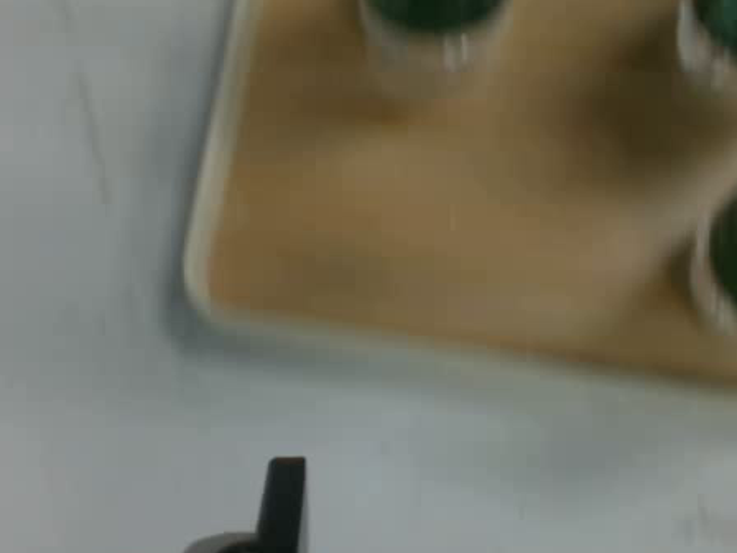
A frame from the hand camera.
How far does the tray @ (489,226) lie from the point of view of this shot? Roughly is fine. Say it as you would aloud. It may not be in the frame, in which case answer absent. three hundred eighty-three millimetres
At what distance from the camera does the spot at (726,428) appear? Roughly is fine. Say it as you would aloud. three hundred fifty-nine millimetres
